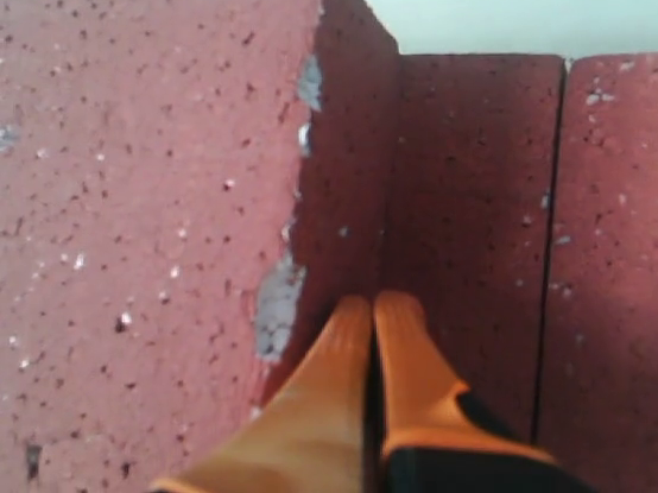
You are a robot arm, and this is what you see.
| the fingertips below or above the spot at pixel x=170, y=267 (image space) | below |
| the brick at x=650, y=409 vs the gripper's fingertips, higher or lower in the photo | lower |
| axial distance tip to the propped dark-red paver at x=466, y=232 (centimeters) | 2.7 |
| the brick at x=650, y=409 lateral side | right |
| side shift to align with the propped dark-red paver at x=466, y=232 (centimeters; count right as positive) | +2.2 |
